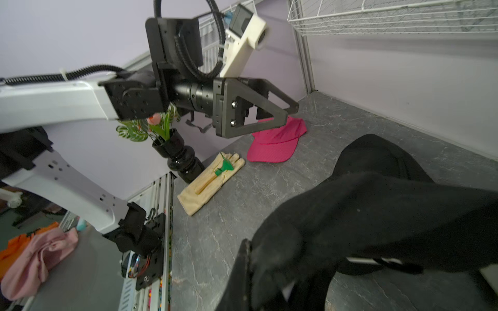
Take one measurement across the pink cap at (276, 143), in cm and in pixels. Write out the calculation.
Real size ≈ 22.3 cm
Endpoints: (247, 157), (306, 129)
Size in pixels = √((306 - 247)² + (157 - 129)²) = 65 px
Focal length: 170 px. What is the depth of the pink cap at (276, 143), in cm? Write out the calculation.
Distance from the camera = focal length · real size / size in pixels = 170 · 22.3 / 65 = 58.3 cm
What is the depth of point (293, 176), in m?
0.496
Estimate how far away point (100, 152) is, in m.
0.650
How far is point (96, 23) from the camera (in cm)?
48.4
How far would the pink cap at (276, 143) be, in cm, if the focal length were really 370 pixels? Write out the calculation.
Distance from the camera = focal length · real size / size in pixels = 370 · 22.3 / 65 = 126.9 cm
